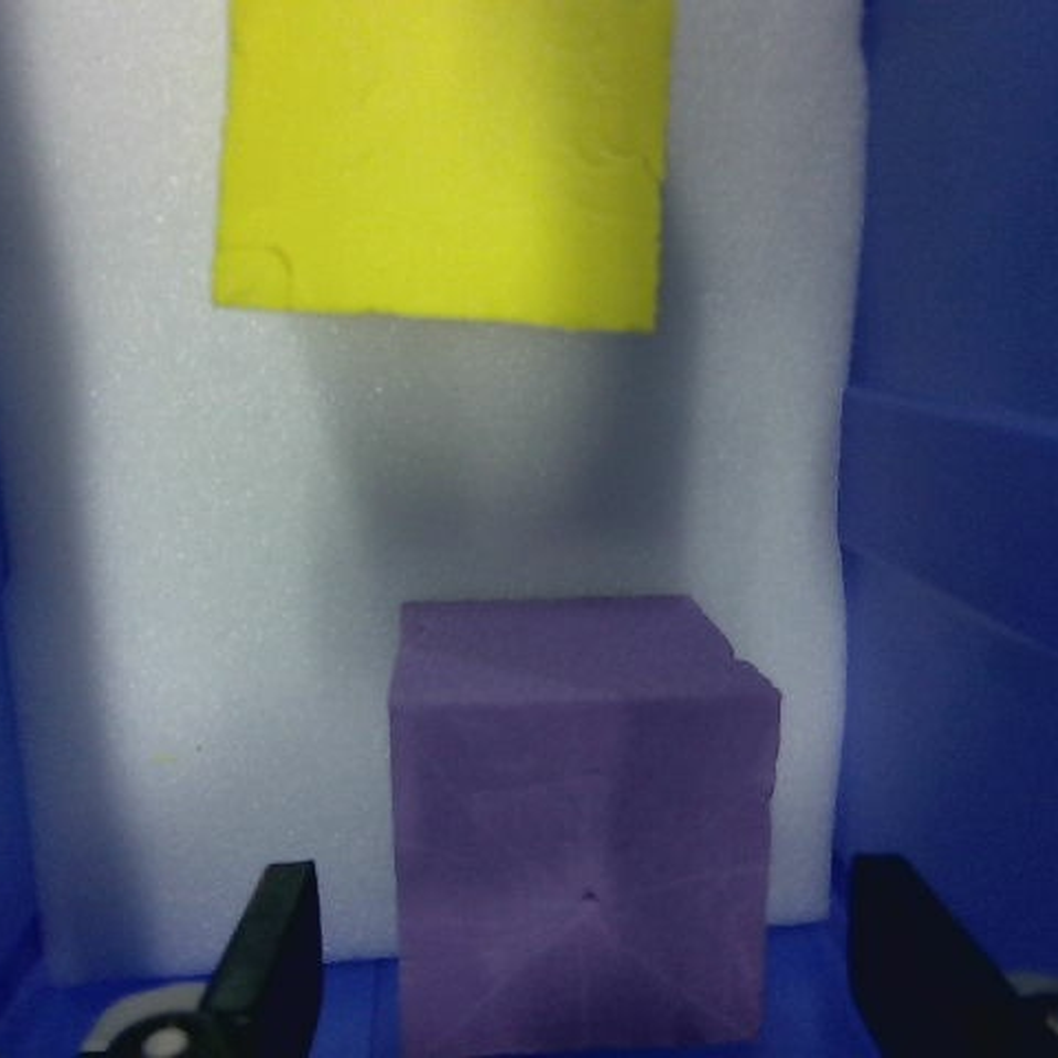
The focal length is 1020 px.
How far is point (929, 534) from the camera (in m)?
0.175
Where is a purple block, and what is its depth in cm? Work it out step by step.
Pixel: (583, 860)
Edges: (394, 832), (769, 820)
Size in pixels = sqrt((769 - 394)**2 + (832 - 820)**2) = 375 px
Actual size ~ 5.7 cm
Depth = focal length * actual size / size in pixels = 1020 * 5.7 / 375 = 15.5 cm
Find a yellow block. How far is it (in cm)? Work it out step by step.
Pixel: (446, 155)
Edges: (223, 141), (663, 167)
Size in pixels = sqrt((663 - 223)**2 + (167 - 141)**2) = 441 px
Actual size ~ 5.8 cm
Depth = focal length * actual size / size in pixels = 1020 * 5.8 / 441 = 13.4 cm
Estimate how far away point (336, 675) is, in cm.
21.0
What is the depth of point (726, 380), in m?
0.203
